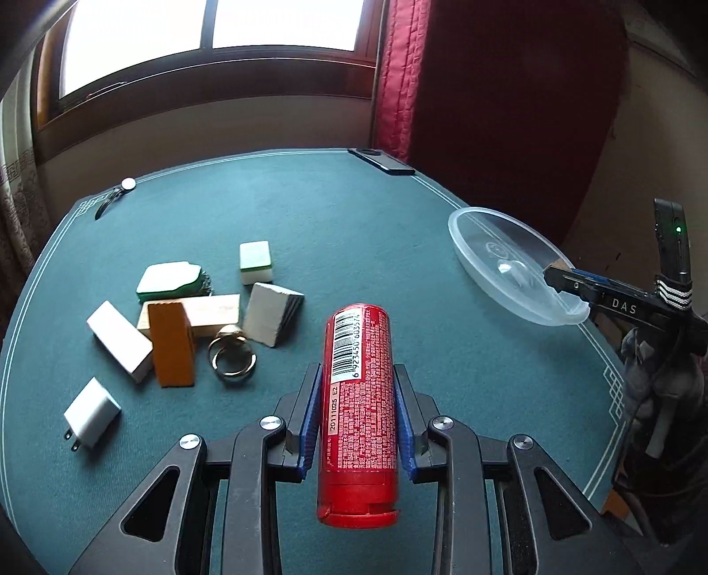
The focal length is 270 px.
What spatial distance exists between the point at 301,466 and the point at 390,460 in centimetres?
3.2

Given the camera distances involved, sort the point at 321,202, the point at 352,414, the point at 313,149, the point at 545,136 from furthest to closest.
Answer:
the point at 545,136 → the point at 313,149 → the point at 321,202 → the point at 352,414

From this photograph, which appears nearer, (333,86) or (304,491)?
(304,491)

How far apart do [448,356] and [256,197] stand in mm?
319

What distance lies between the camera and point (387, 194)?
42.0 centimetres

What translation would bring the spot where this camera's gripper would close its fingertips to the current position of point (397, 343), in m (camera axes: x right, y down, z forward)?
(0.034, 0.000, 0.087)

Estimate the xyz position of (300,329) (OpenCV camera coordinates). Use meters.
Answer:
(-0.043, 0.023, 0.212)

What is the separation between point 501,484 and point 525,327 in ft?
0.803

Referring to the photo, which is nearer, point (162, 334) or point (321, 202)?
point (162, 334)

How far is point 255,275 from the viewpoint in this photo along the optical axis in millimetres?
230

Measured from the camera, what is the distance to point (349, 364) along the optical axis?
10.1 centimetres

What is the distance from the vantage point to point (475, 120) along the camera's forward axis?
56.7cm

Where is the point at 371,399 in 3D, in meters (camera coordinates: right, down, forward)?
(0.006, 0.035, 0.091)

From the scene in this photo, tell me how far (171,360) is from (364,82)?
32.99 inches

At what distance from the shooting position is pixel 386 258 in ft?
0.964

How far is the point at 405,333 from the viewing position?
0.226 m

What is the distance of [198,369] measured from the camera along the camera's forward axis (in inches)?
6.74

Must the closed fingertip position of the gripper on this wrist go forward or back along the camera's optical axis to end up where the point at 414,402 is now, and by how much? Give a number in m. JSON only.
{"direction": "back", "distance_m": 0.040}

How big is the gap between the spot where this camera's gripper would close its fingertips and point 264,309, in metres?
0.098

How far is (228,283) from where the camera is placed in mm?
233

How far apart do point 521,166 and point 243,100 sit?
3.114 feet

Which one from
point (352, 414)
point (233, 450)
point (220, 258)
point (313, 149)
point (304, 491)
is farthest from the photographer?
point (313, 149)

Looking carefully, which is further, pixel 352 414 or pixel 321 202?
pixel 321 202

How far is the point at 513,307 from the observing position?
0.835 feet

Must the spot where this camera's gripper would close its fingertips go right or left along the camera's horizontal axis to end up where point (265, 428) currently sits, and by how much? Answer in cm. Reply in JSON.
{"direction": "left", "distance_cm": 2.7}

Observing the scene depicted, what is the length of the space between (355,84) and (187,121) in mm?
477

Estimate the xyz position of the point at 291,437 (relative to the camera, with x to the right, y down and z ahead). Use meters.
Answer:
(-0.019, 0.041, 0.073)
